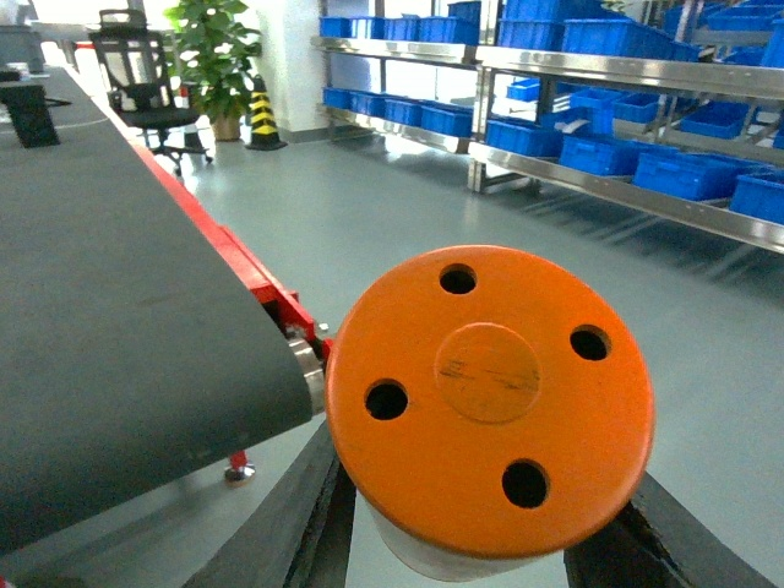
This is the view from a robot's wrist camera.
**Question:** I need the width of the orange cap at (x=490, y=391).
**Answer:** Close to 4.3 cm.

